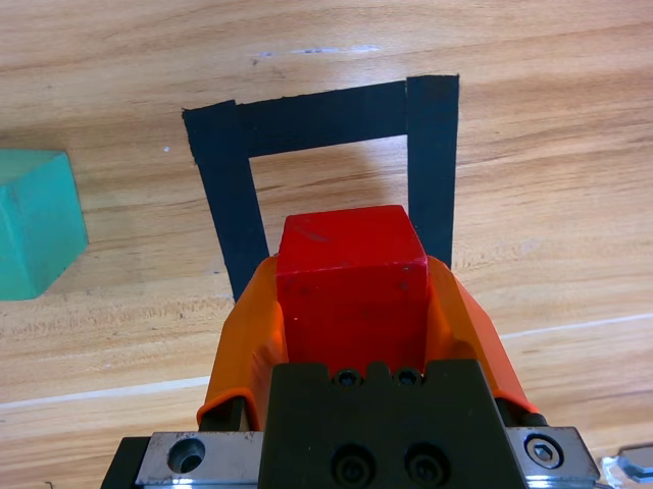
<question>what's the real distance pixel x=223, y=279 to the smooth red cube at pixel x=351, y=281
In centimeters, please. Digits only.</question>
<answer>8.7</answer>
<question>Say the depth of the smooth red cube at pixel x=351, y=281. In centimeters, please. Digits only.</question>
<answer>11.1</answer>
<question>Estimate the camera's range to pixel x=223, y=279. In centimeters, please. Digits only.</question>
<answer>18.0</answer>
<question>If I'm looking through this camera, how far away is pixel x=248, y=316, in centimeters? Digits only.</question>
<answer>10.8</answer>
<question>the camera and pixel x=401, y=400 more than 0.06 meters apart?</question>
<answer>Yes.</answer>
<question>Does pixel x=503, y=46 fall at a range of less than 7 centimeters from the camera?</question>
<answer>No.</answer>
